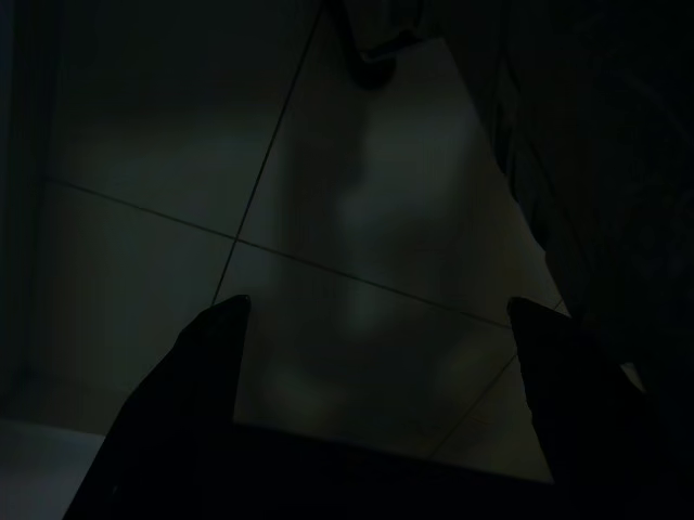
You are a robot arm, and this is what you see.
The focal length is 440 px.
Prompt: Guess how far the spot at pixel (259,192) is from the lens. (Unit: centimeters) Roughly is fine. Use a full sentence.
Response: The distance from the camera to the spot at pixel (259,192) is 53 centimeters.

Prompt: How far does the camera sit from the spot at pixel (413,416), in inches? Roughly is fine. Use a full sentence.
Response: The spot at pixel (413,416) has a depth from the camera of 32 inches.

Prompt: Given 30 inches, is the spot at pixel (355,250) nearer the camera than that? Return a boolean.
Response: true

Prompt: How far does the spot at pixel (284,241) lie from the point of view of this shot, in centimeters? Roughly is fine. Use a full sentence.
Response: The distance between the lens and the spot at pixel (284,241) is 57 centimeters.

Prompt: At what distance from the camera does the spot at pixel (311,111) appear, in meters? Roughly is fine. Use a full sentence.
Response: The spot at pixel (311,111) sits 0.49 meters from the camera.

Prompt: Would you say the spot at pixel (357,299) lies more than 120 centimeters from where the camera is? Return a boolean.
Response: false

